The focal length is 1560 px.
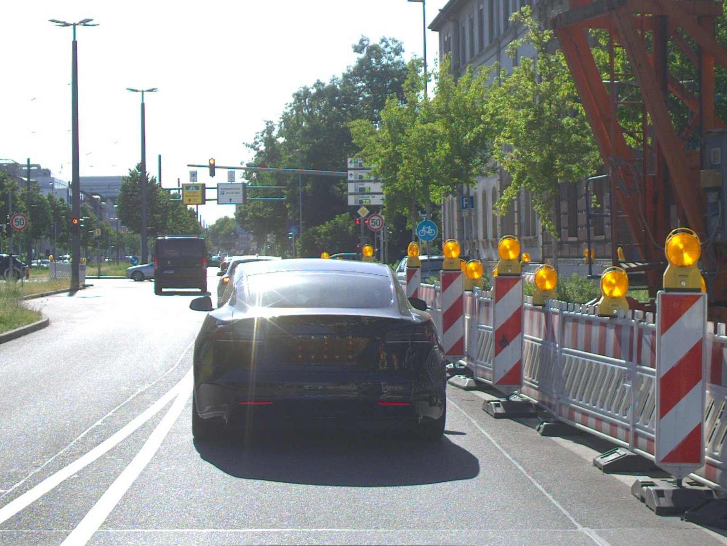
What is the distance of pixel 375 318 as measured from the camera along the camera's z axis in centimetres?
1137

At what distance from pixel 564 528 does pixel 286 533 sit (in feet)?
5.34

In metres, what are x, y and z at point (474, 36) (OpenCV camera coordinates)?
(4.88, -10.36, 68.69)

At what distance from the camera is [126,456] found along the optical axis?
37.3 feet

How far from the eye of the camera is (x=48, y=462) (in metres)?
11.1

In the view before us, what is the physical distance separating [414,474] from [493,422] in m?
3.43

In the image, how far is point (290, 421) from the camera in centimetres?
1125

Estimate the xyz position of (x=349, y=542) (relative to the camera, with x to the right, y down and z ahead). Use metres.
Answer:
(-0.07, 1.42, 8.29)

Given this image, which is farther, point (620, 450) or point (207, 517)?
point (620, 450)

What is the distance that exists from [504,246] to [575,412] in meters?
49.3

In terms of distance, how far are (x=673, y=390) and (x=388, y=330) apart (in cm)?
248

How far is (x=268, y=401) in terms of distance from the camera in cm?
1106

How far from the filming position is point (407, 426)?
445 inches

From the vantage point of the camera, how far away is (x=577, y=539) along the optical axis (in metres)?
8.56

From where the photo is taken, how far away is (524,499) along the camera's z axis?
9.84 m

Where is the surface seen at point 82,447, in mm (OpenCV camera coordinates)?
(-2171, 1334, 11999)

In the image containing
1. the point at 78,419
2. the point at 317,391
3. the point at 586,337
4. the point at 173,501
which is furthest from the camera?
the point at 78,419

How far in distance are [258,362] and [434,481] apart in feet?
5.07

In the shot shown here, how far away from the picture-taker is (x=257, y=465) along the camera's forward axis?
11123 mm

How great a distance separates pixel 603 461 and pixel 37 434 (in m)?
4.51

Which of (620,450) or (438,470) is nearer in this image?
(438,470)

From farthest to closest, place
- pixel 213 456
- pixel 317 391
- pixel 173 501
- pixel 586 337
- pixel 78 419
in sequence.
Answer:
pixel 78 419 > pixel 586 337 > pixel 213 456 > pixel 317 391 > pixel 173 501

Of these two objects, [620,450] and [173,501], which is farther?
[620,450]
